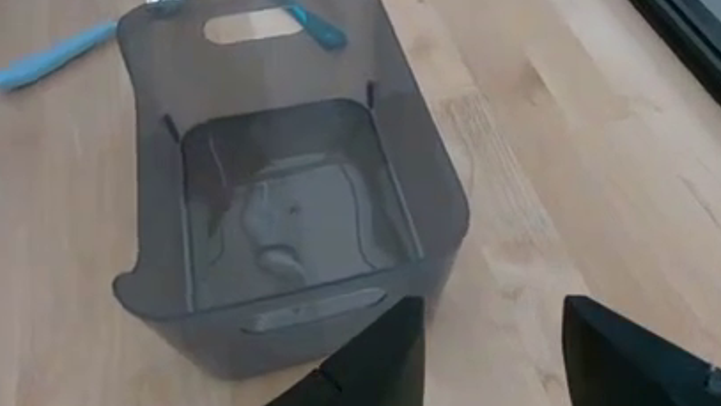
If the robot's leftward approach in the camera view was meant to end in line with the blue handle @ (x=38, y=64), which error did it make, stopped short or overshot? Stopped short
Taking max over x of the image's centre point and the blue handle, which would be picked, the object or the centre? The centre
